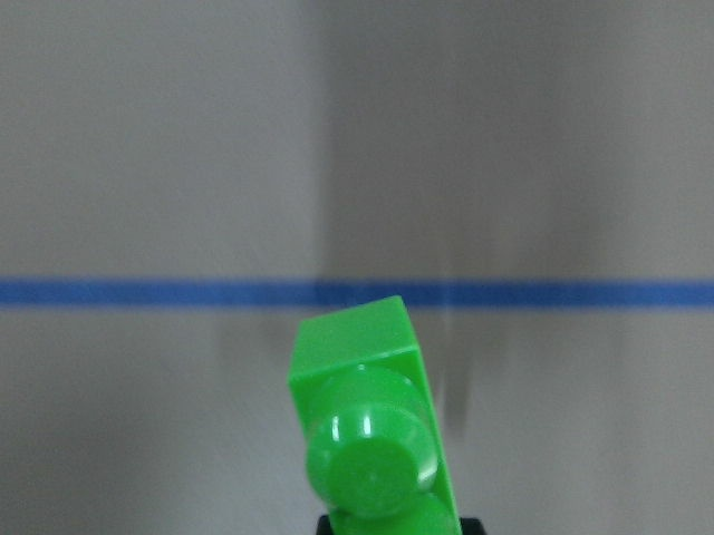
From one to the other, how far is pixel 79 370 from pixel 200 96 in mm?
122

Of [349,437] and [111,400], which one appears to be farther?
[111,400]

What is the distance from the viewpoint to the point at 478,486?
213 millimetres

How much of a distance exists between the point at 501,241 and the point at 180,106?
0.136 meters

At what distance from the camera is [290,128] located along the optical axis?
0.659 ft

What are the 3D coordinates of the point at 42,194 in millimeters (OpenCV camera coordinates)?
(-126, -28, 205)

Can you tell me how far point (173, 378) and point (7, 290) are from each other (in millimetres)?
76

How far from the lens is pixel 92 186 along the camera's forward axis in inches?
8.05

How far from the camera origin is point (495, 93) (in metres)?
0.199

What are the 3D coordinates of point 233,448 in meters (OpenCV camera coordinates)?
(-0.052, 0.076, 0.214)

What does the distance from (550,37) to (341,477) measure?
176 mm

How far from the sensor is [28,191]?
20.7 cm

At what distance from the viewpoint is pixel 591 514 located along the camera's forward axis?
21.4cm

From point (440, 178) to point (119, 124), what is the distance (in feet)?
0.417

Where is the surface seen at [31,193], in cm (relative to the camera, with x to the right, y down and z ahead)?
(-13.1, -2.9, 20.7)

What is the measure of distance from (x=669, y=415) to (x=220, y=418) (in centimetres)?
18.4

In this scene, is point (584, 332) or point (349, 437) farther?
point (584, 332)

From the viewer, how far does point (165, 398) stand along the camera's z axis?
212mm

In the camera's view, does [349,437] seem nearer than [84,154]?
Yes

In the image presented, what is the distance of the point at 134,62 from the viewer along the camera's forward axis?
201 millimetres

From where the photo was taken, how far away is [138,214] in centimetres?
20.5
